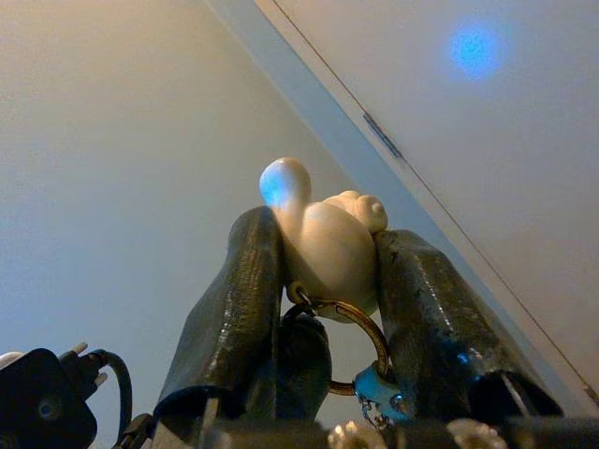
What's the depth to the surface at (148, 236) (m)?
0.657 m.

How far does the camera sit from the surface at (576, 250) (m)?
0.617 m.

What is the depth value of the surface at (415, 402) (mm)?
66 mm.

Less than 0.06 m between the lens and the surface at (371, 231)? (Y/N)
N.

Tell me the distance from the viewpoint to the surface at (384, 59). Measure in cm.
70.5 cm.

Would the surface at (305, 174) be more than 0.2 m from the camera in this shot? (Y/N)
N.

